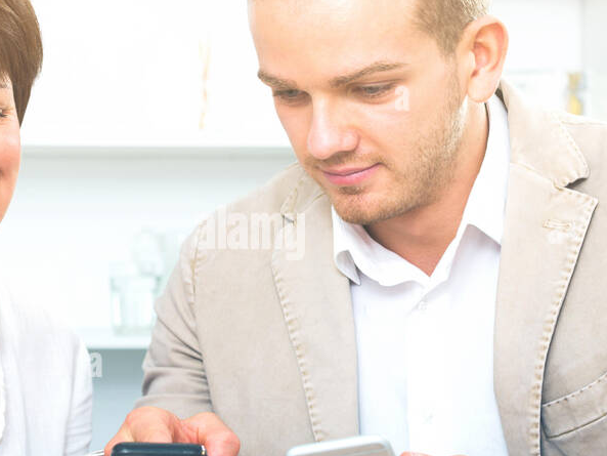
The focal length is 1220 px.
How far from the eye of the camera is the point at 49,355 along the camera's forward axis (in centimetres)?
186

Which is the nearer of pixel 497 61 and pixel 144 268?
pixel 497 61

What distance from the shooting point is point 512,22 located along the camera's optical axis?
148 inches

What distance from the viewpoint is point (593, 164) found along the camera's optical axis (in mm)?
1762

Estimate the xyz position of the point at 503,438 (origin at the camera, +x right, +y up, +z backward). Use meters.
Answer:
(0.28, -0.30, -1.73)

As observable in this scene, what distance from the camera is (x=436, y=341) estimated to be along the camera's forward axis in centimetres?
178

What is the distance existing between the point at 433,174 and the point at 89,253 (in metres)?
2.05

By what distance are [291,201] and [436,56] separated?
0.37 meters

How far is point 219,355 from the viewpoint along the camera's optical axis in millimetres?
1822

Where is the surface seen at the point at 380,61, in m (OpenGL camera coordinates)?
(0.10, 0.21, -1.60)

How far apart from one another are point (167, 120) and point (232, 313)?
1647mm

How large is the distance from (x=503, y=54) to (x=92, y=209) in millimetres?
2051

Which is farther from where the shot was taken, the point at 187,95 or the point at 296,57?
the point at 187,95

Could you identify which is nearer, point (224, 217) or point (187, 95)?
point (224, 217)

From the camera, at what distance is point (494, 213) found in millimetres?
1773

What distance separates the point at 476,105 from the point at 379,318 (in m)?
0.35

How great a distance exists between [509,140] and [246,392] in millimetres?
546

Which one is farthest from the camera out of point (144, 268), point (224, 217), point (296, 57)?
point (144, 268)

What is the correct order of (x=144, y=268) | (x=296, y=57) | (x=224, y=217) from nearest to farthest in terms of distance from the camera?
(x=296, y=57), (x=224, y=217), (x=144, y=268)

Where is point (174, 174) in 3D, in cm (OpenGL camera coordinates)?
(-39, 16, -366)

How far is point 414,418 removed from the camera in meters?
1.75

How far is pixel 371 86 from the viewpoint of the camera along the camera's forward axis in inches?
64.1

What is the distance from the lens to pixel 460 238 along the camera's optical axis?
1.78 metres
